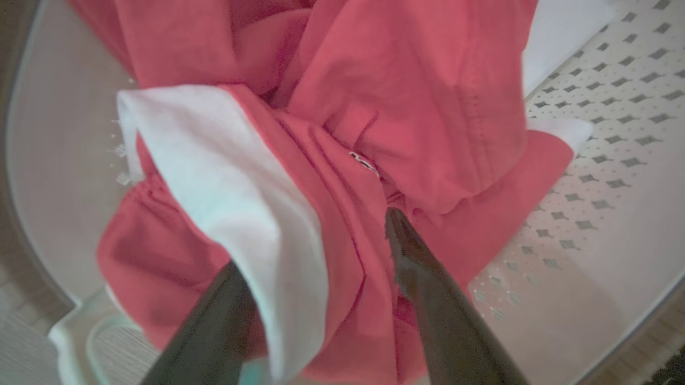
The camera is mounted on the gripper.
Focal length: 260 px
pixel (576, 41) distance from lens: 6.5 in
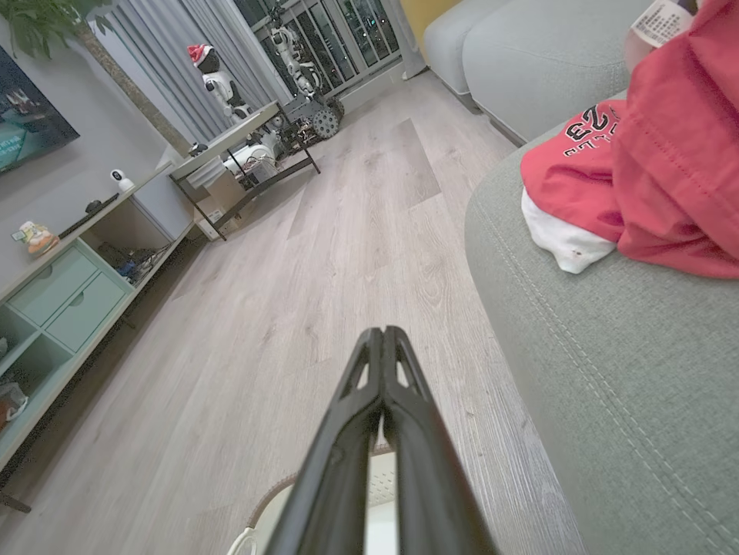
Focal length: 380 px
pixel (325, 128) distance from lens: 122.9 in
